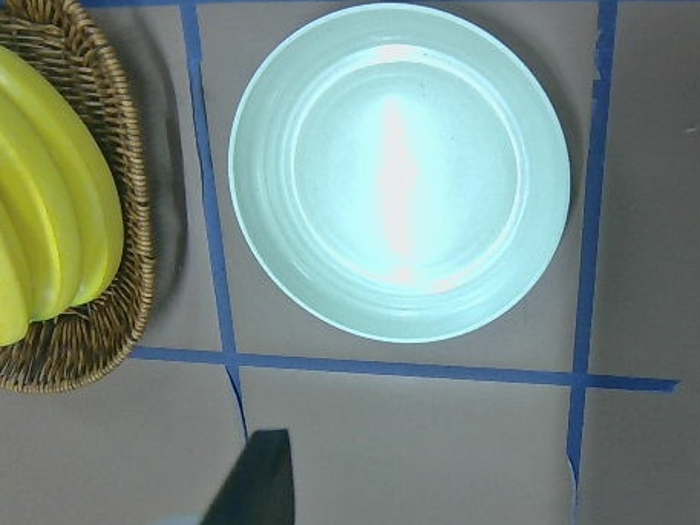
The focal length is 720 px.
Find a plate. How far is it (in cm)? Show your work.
Position in the image: (402, 167)
Edges: (228, 172), (569, 172)
Span in the image = 569 − 228 = 341 px
Actual span ≈ 19.7 cm
Distance = focal length × actual span / span in the image = 720 × 19.7 / 341 = 41.6 cm
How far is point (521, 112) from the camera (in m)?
0.394
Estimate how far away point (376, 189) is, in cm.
42.8
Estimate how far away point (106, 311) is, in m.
0.471
